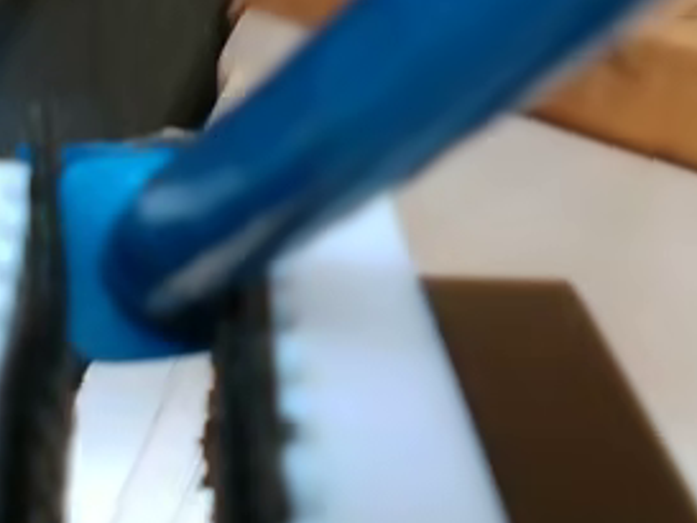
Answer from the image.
Question: If I'm looking through this camera, how far away is the surface at (430, 207)?
Answer: 1.81 m

Question: The surface at (299, 325) is how far from the camera?
Answer: 0.09 m

Question: How far is the surface at (197, 24) from me, looking through this camera?
Answer: 1.75 m

Question: What's the depth of the surface at (121, 52) in this frame?
Answer: 1.48 m

Question: So how far away from us is the surface at (621, 338) in this picture?
Answer: 1.78 m

Question: Camera distance of the surface at (565, 412)?
Answer: 0.08 m

Question: Please give distance of the surface at (425, 404) from the surface at (430, 207).
Answer: 1.73 m

Question: Kindly provide the distance between the surface at (621, 338) and the surface at (197, 24).
Answer: 0.59 m

